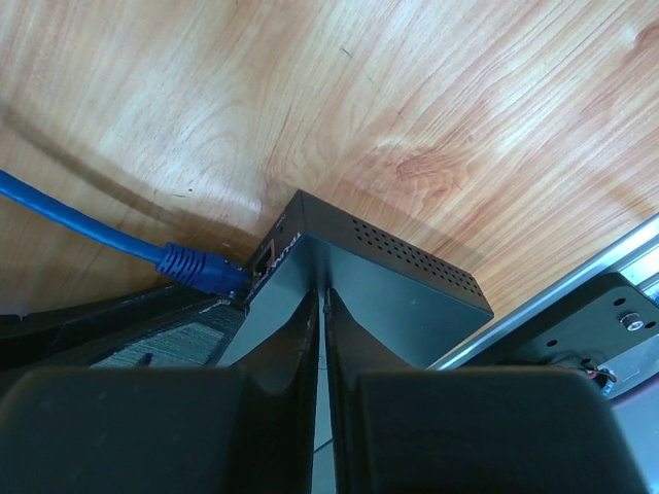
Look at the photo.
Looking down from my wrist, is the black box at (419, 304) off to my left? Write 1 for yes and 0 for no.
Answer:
0
